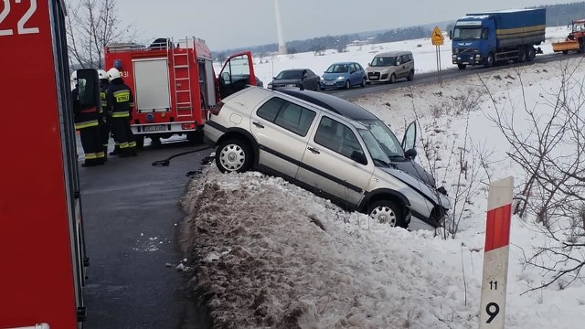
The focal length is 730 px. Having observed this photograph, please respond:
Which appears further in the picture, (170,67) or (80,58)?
(80,58)

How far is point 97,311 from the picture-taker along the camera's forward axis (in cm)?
679

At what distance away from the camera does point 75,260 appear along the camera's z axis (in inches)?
139

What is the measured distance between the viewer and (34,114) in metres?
3.24

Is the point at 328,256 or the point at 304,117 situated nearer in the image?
the point at 328,256

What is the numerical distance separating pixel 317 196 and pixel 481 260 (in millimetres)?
3613

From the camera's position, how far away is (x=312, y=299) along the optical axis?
625 cm

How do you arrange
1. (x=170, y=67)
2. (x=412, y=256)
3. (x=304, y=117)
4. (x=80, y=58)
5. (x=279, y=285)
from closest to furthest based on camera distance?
(x=279, y=285) → (x=412, y=256) → (x=304, y=117) → (x=170, y=67) → (x=80, y=58)

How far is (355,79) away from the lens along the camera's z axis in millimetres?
44031

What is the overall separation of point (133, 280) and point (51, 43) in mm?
4757

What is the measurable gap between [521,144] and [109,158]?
39.7 ft

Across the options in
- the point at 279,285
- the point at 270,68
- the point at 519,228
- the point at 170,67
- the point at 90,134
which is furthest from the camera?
the point at 270,68

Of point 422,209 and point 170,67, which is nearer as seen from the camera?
point 422,209

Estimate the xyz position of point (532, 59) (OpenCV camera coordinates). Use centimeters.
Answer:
(1838, -802, 5625)

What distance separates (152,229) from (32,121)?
6.85 m

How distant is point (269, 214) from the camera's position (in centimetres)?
930

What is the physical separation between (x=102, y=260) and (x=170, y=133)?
37.3 ft

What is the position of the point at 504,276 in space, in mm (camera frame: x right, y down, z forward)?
(1211, 641, 4203)

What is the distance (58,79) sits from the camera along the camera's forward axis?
3539mm

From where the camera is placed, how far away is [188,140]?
2138 centimetres

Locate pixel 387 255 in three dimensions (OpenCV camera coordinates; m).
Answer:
(1.08, 1.04, 8.39)

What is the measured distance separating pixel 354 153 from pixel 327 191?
76 centimetres

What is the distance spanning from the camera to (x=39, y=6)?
326 cm
